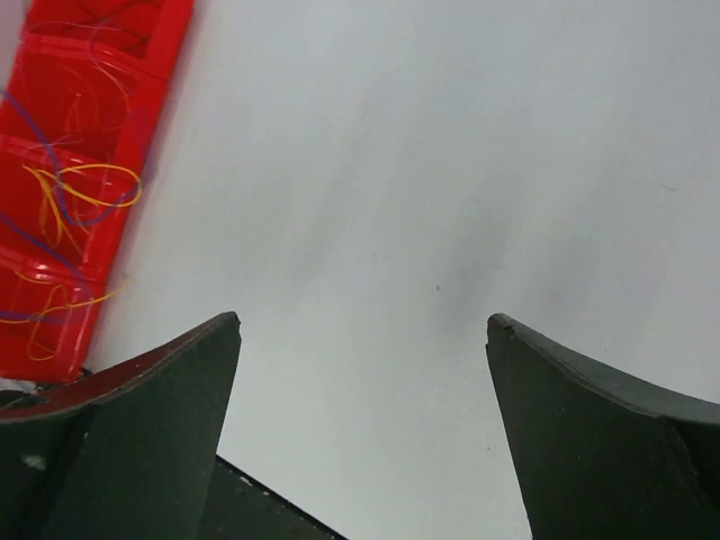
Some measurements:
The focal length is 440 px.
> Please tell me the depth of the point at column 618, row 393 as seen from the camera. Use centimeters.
about 8.1 cm
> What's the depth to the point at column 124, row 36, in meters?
about 0.561 m
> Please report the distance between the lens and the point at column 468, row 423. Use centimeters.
about 38.1 cm
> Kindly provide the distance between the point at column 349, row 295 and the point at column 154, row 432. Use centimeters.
about 33.9 cm
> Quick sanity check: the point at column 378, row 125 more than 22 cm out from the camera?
yep
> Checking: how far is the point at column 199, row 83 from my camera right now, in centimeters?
about 51.7 cm
